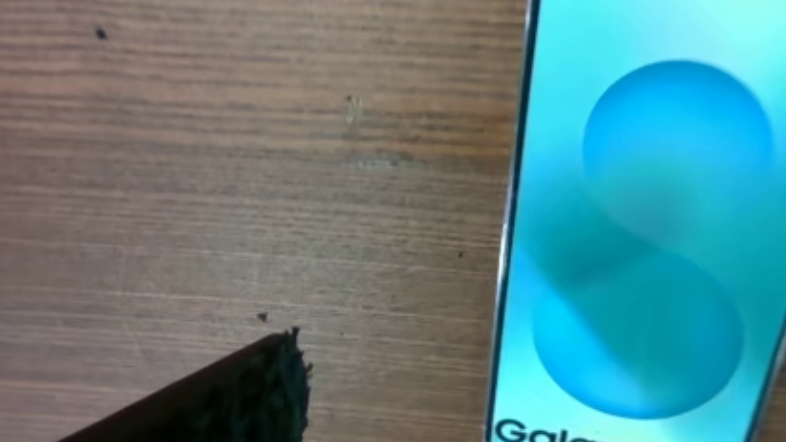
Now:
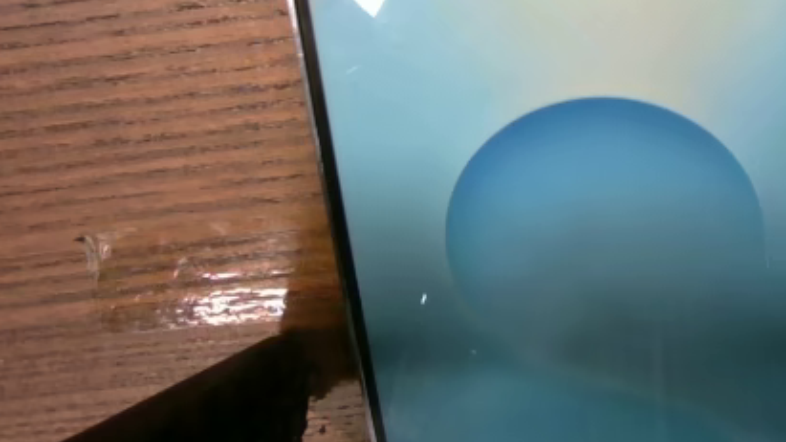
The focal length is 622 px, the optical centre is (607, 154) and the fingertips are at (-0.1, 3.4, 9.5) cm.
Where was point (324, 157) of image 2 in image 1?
[525, 74]
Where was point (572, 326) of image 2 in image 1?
[643, 201]
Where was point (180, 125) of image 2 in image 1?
[432, 38]
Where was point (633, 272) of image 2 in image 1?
[690, 171]
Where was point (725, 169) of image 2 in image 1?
[757, 115]
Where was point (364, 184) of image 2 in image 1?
[544, 92]
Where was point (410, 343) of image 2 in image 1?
[544, 199]
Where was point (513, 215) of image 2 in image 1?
[627, 125]
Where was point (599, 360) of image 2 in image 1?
[655, 226]
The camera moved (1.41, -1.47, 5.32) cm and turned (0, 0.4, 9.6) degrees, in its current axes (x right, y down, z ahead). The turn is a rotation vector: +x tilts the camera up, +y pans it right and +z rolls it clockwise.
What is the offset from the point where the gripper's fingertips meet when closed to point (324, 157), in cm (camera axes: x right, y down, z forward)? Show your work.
Match in image 1: (525, 74)
Lens distortion: small
Without the rotation = (525, 74) rotated by (0, -0.4, -9.6) degrees = (508, 89)
Shift in x = 508 - 324 = 184 px
Pixels from centre = 508 - 607 = -99 px
Depth = (focal length * move right - pixels from centre * move ahead) / shift = (622 * 1.41 - (-99) * 5.32) / 184 = (877.02 - (-526.68)) / 184 = 1403.7 / 184 = 7.6 cm
Right of the camera = (x - centre x) * depth / focal length = (324 - 607) * 7.6 / 622 = -3.5 cm
Down from the camera = (y - centre y) * depth / focal length = (157 - 154) * 7.6 / 622 = 0.0 cm
From the fingertips = (right, down, depth) - fingertips = (-3.5, 0.0, 7.6) - (-0.1, 3.4, 9.5) = (-3.4, -3.4, -1.9) cm
Between the fingers? no
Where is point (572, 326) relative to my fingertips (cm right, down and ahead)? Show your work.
Match in image 1: (643, 201)
Lens distortion: small
Without the rotation = (643, 201) rotated by (0, -0.4, -9.6) degrees = (646, 195)
Shift in y = 195 - 326 = -131 px
Pixels from centre = 195 - 154 = 41 px
Depth = (focal length * move down - pixels from centre * move ahead) / shift = (622 * (-1.47) - 41 * 5.32) / (-131) = (-914.34 - 218.12) / (-131) = -1132.46 / (-131) = 8.6 cm
Right of the camera = (x - centre x) * depth / focal length = (572 - 607) * 8.6 / 622 = -0.5 cm
Down from the camera = (y - centre y) * depth / focal length = (326 - 154) * 8.6 / 622 = 2.4 cm
From the fingertips = (right, down, depth) - fingertips = (-0.5, 2.4, 8.6) - (-0.1, 3.4, 9.5) = (-0.4, -1.0, -0.9) cm
Between the fingers? maybe
